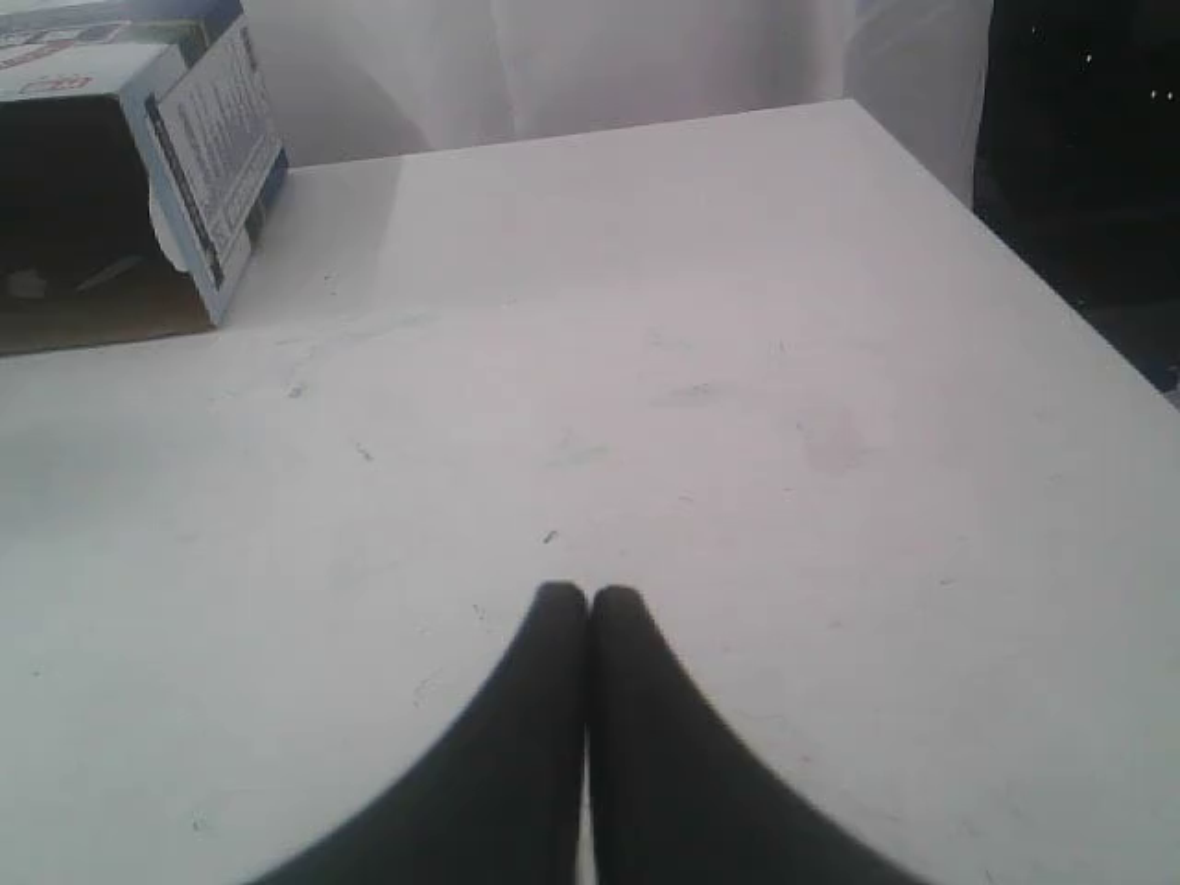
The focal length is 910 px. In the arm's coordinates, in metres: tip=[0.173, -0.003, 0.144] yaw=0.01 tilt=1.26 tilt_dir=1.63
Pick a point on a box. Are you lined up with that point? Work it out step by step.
Box: at (120, 166)
Going straight down, the gripper lands: below the image
Gap right in the image ≈ -0.232 m
Gap up in the image ≈ 0.341 m
Image right, in the arm's axes = (cos(yaw), sin(yaw)) = (cos(0.01), sin(0.01)) = (1.000, 0.010)
Image up, in the arm's axes = (-sin(yaw), cos(yaw)) = (-0.010, 1.000)
Move = gap right × image right + gap up × image up = -0.232 × (1.000, 0.010) + 0.341 × (-0.010, 1.000) = (-0.235, 0.339) m
Target = tip + move = (0.173, -0.003) + (-0.235, 0.339) = (-0.062, 0.336) m
Distance to move = √((-0.235)² + 0.339²) = 0.412 m
Lined up (within 0.02 m)? 0.412 ≥ 0.02, so no
